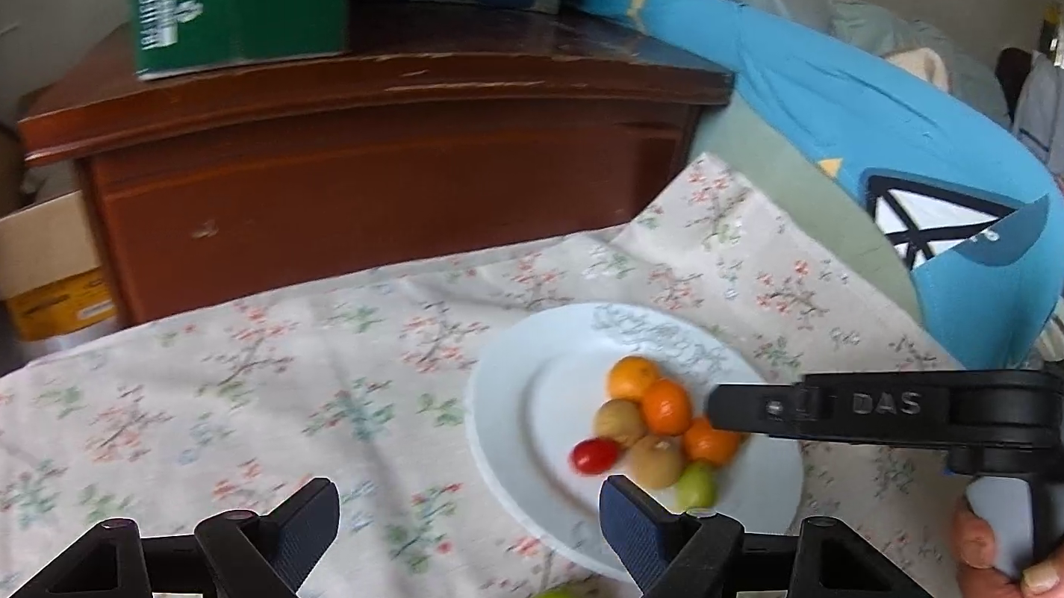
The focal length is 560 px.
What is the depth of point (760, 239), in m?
0.387
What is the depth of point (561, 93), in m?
0.330
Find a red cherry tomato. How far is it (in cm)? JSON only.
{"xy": [596, 455], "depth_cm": 28.0}
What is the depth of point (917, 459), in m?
0.289
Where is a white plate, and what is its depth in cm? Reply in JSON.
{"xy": [534, 395], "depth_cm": 32.6}
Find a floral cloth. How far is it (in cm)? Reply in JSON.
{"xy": [165, 425], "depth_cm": 28.6}
